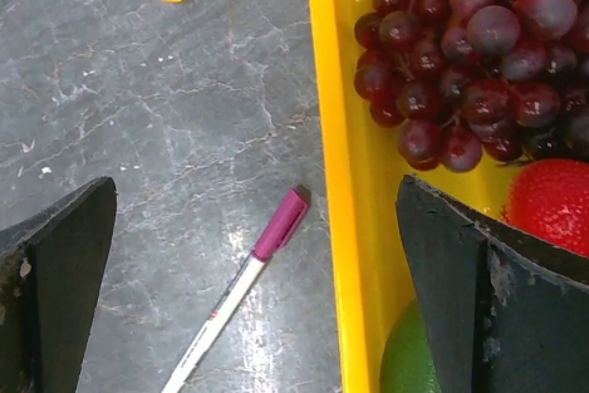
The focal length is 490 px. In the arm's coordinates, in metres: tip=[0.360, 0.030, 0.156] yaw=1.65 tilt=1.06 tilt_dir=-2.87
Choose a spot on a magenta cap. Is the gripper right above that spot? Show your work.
Magenta cap: pixel (294, 207)
Spot straight below the gripper: (337, 194)
Offset right in the picture ≈ -0.023 m
Offset up in the picture ≈ -0.007 m
Picture right, in the arm's axes = (cos(yaw), sin(yaw)) = (cos(1.65), sin(1.65)) = (-0.079, 0.997)
Picture up, in the arm's axes = (-sin(yaw), cos(yaw)) = (-0.997, -0.079)
Move = offset right × picture right + offset up × picture up = -0.023 × (-0.079, 0.997) + (-0.007) × (-0.997, -0.079) = (0.009, -0.022) m
New position = tip + move = (0.360, 0.030) + (0.009, -0.022) = (0.369, 0.008) m
Distance to move = √(0.009² + (-0.022)²) = 0.024 m
Lined up (within 0.02 m)? 0.024 ≥ 0.02, so no
